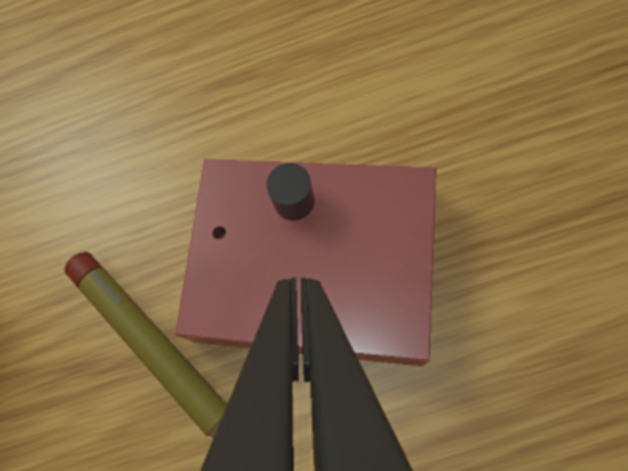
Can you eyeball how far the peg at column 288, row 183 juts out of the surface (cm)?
~1.5 cm
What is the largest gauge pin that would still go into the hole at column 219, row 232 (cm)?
~0.5 cm
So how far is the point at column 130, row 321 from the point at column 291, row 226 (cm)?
~6.6 cm
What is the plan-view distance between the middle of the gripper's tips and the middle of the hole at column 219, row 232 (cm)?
~4.4 cm
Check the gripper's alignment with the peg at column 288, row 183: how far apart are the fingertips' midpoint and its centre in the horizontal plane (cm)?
~4.0 cm
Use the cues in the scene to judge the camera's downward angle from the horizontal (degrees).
~71°
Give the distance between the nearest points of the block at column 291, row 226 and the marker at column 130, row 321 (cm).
~0.5 cm
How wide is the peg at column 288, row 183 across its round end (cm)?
~1.4 cm
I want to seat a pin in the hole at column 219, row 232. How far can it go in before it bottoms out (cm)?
~0.8 cm
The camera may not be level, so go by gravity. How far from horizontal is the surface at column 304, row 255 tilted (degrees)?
~0°
